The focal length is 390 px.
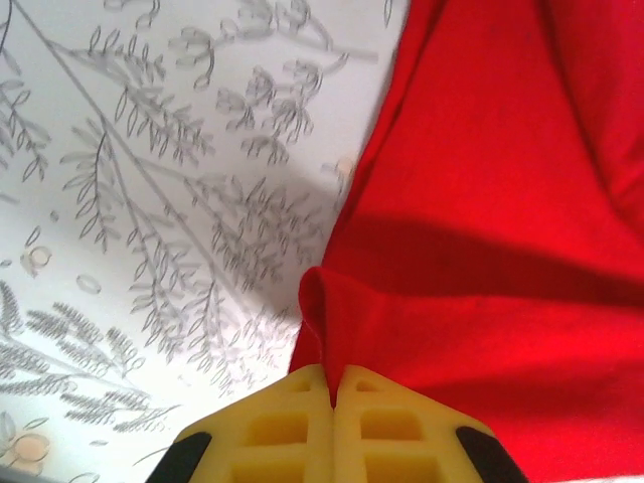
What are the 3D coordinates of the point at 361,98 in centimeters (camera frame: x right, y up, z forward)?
(1.3, 5.2, 14.0)

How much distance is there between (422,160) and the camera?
0.478 ft

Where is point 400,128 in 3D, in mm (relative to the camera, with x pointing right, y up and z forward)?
(28, 41, 143)

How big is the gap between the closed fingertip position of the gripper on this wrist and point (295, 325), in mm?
56

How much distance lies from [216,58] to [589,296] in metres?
0.175

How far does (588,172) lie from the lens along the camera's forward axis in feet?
0.519

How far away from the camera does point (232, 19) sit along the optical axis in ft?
0.414

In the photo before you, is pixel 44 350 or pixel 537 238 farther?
pixel 537 238

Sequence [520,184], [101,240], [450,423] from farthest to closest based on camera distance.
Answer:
[520,184], [101,240], [450,423]

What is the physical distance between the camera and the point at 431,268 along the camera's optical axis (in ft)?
0.500

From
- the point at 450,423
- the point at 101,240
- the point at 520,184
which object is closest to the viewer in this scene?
the point at 450,423

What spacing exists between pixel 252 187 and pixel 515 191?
0.335 ft

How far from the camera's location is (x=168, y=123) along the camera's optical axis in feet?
0.416

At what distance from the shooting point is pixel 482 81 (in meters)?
0.145

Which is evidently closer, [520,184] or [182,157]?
[182,157]

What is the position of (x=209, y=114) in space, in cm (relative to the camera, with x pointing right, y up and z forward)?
(-3.8, 4.2, 12.9)

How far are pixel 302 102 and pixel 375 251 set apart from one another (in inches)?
2.35

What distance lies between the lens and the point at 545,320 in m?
0.159

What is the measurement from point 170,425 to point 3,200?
0.307 feet

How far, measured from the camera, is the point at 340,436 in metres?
0.062

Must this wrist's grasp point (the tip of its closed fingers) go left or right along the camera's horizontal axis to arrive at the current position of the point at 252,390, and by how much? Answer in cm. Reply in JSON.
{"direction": "left", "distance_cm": 3.0}

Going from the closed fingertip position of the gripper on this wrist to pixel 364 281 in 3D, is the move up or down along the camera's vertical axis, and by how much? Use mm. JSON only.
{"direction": "up", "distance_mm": 20}

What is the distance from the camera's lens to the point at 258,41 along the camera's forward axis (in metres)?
0.129

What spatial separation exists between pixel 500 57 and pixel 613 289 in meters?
0.110

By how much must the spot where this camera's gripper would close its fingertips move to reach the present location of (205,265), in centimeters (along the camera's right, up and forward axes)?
(-4.4, 2.6, 4.3)

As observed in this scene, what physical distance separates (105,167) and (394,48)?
107 millimetres
